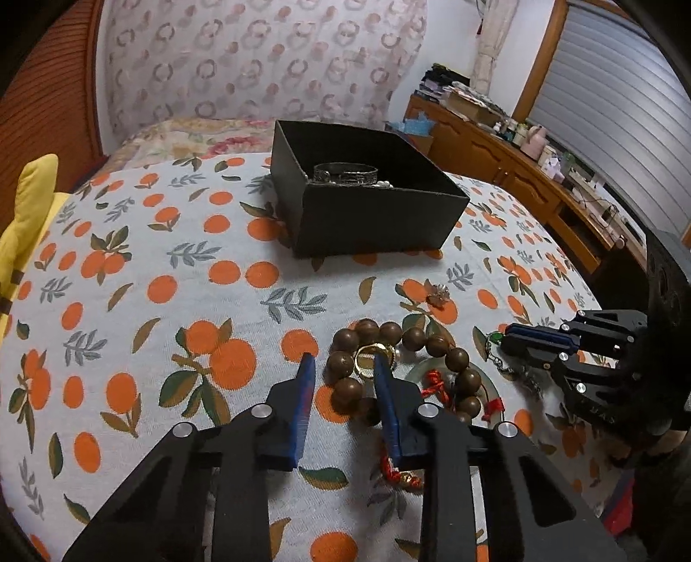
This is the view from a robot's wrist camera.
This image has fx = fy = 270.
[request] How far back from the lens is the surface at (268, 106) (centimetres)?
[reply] 153.5
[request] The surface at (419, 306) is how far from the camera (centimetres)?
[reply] 17.5
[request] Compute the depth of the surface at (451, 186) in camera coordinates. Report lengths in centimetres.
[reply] 19.0
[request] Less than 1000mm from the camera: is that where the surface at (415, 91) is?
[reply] No.
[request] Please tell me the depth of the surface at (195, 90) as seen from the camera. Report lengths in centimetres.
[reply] 120.6
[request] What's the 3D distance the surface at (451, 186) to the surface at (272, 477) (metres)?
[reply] 0.226
